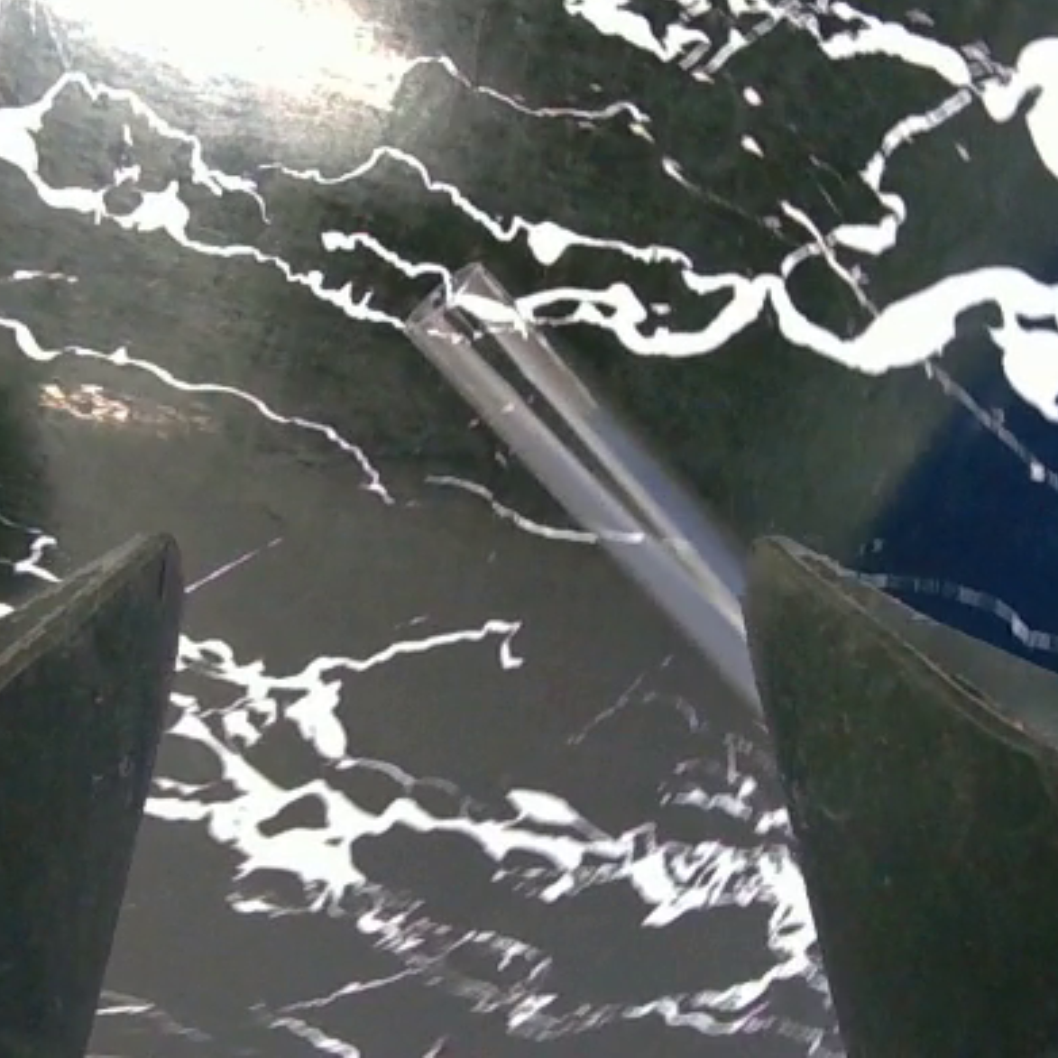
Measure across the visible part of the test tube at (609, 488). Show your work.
True size ~ 2.0 cm
Edges: (575, 521), (650, 452)
Apparent size = sqrt((650 - 575)**2 + (521 - 452)**2) = 102 px
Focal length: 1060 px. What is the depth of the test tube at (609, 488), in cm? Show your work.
Depth = focal length * true size / apparent size = 1060 * 2.0 / 102 = 20.8 cm
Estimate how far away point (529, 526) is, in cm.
21.1
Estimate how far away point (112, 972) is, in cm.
25.0
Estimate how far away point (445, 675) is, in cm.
22.3
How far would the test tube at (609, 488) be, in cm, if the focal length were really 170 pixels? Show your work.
Depth = focal length * true size / apparent size = 170 * 2.0 / 102 = 3.3 cm
